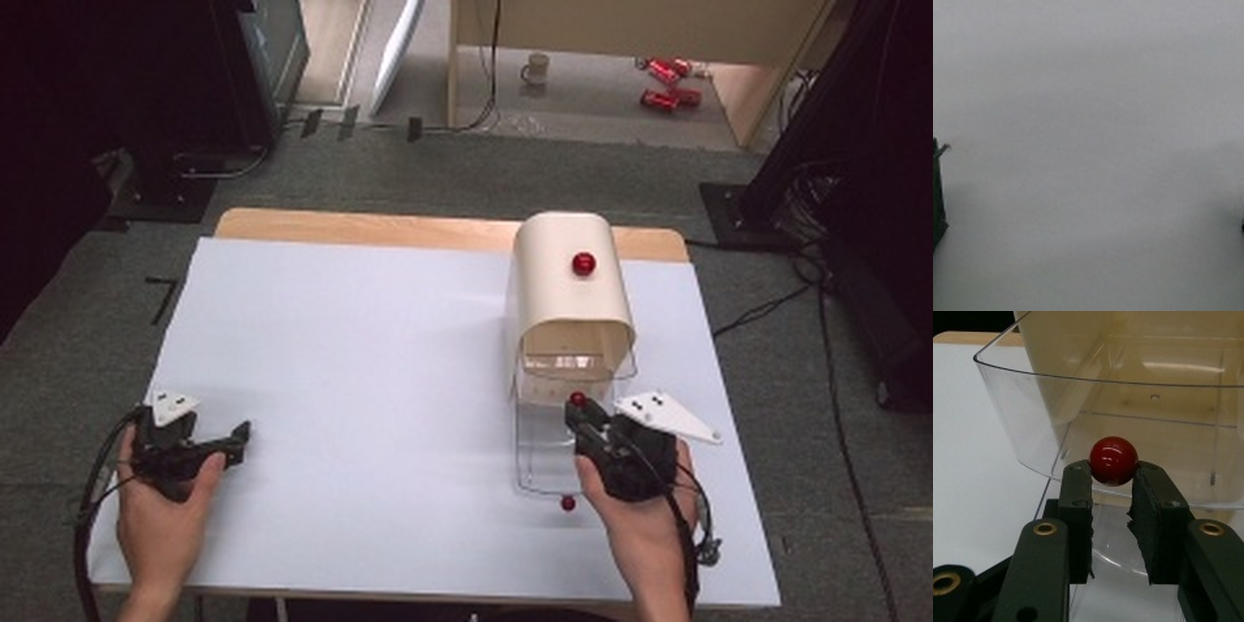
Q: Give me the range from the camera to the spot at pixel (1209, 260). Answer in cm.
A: about 12.9 cm
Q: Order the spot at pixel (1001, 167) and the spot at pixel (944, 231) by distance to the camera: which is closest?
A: the spot at pixel (944, 231)
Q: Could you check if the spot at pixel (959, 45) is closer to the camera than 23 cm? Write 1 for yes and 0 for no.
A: 1
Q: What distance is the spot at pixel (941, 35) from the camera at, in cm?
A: about 16.5 cm
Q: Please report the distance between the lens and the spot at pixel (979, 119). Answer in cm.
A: about 15.0 cm
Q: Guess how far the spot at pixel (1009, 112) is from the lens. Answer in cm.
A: about 15.2 cm
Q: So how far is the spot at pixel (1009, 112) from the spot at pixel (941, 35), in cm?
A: about 4.9 cm
